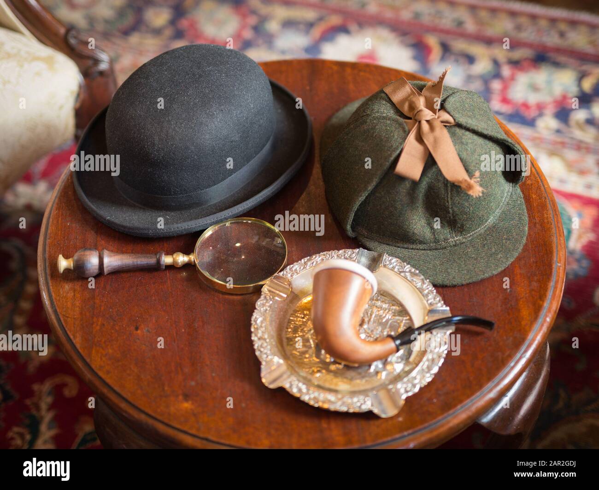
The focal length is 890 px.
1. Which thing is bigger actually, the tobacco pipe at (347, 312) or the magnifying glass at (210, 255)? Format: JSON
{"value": "magnifying glass"}
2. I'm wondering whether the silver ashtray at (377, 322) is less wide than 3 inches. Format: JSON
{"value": false}
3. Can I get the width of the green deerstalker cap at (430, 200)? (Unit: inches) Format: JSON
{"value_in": 7.7}
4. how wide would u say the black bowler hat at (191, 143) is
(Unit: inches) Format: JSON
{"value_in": 10.5}
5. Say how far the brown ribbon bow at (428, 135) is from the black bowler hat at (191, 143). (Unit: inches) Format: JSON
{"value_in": 9.9}
